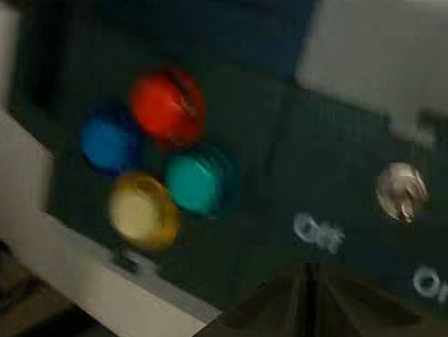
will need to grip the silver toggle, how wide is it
1.8 cm
